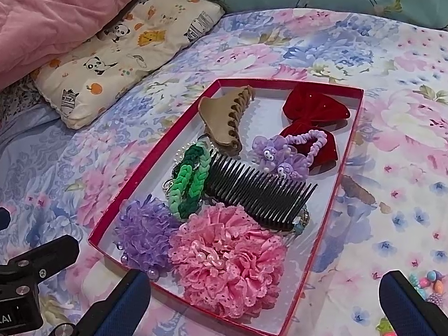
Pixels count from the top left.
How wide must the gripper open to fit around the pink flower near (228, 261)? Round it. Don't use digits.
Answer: nine centimetres
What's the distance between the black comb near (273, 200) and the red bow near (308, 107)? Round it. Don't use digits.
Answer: fourteen centimetres
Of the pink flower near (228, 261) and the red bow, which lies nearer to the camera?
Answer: the pink flower
